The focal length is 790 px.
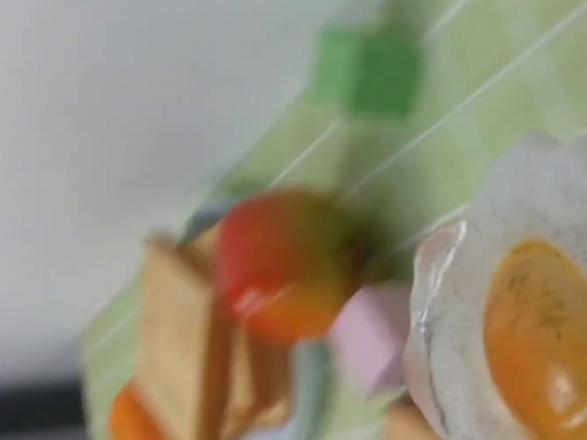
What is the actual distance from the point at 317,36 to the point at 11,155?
19.0cm

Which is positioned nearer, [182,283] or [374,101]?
[374,101]

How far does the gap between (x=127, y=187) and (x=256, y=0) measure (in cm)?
19.3

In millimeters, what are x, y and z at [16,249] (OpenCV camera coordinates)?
(-190, 20, 565)

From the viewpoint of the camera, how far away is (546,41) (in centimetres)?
25.9

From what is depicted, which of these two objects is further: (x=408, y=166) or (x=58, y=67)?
(x=58, y=67)

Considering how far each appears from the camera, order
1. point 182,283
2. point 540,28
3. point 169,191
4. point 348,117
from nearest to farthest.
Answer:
1. point 540,28
2. point 348,117
3. point 182,283
4. point 169,191

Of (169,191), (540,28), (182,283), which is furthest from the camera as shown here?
(169,191)

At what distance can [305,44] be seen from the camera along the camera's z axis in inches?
15.46

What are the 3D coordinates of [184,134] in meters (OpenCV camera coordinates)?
(-0.062, -0.049, 0.462)

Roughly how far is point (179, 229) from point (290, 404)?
18.5cm

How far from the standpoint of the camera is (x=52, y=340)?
29.74 inches

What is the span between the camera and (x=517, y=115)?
27.3 cm

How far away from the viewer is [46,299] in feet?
2.139

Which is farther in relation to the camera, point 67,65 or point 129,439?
point 129,439

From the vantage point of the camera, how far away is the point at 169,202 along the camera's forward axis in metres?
0.536

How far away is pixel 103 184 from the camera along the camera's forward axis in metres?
0.502

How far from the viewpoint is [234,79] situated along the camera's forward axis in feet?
1.366

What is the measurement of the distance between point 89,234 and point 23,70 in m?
0.199

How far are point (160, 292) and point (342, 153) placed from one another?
0.174 metres

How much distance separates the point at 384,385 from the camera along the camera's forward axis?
328mm

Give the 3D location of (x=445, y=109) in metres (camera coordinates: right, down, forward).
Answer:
(0.059, -0.043, 0.305)

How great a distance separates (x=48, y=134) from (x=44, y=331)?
13.29 inches
